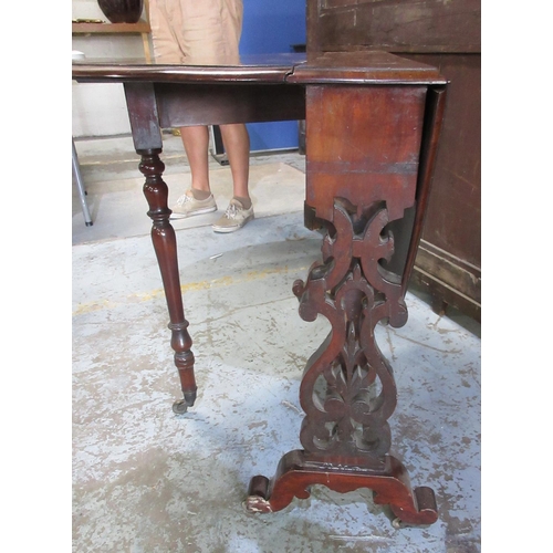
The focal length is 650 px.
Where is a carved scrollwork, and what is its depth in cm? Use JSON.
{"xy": [350, 343], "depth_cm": 114.8}
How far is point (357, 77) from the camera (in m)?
0.935
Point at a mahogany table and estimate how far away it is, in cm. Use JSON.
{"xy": [355, 240], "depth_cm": 103.6}
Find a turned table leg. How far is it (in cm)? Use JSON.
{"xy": [160, 228], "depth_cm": 136.5}
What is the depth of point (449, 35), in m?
1.554
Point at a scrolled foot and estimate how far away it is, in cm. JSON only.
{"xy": [258, 496], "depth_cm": 125.0}
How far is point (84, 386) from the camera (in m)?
1.606
